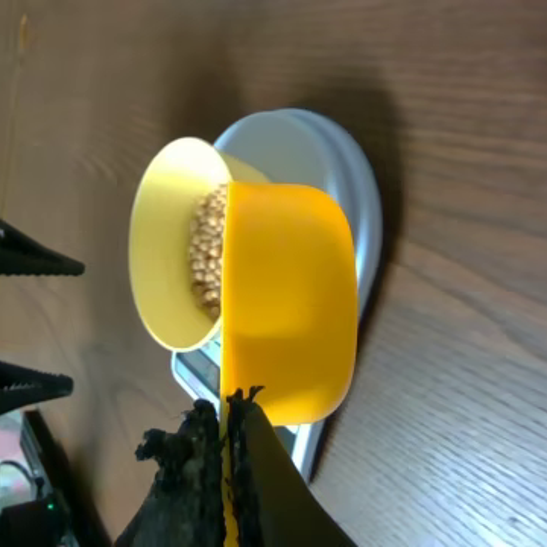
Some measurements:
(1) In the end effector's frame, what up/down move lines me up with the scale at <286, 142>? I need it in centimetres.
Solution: up 2.3 centimetres
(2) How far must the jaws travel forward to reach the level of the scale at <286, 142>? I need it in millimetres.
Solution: 207 millimetres
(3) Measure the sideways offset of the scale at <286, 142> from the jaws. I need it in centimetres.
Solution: right 4.1 centimetres
